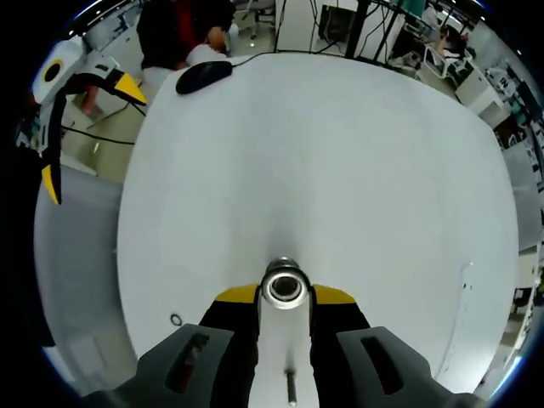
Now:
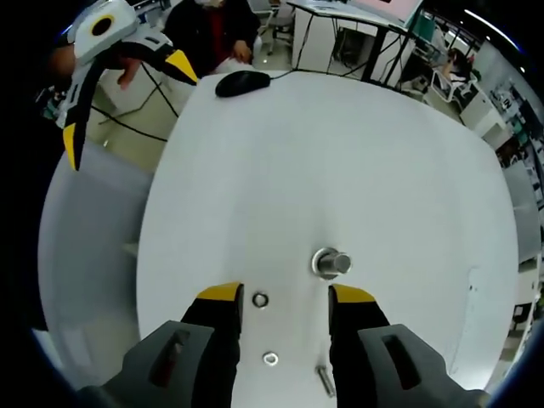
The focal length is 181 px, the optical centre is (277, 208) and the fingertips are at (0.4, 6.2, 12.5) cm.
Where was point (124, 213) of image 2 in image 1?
[102, 225]
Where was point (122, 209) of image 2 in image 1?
[99, 223]
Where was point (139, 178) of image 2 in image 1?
[110, 191]
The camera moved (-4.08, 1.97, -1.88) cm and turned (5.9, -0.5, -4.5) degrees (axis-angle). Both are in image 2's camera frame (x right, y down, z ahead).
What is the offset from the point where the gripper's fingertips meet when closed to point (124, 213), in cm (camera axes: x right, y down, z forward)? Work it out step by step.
Match in image 1: (102, 225)
Lens distortion: too large to triangulate
Depth ~ 20.3 cm
Right of the camera ~ -23.5 cm
Down from the camera ~ 0.7 cm
Offset = (right, down, depth) - fingertips = (-23.5, 0.7, 20.3) - (0.4, 6.2, 12.5) = (-23.9, -5.5, 7.8) cm
Between the fingers? no
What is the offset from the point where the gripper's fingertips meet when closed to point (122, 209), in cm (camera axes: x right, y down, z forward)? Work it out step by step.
Match in image 1: (99, 223)
Lens distortion: too large to triangulate
Depth ~ 19.9 cm
Right of the camera ~ -23.4 cm
Down from the camera ~ 0.1 cm
Offset = (right, down, depth) - fingertips = (-23.4, 0.1, 19.9) - (0.4, 6.2, 12.5) = (-23.8, -6.1, 7.4) cm
Between the fingers? no
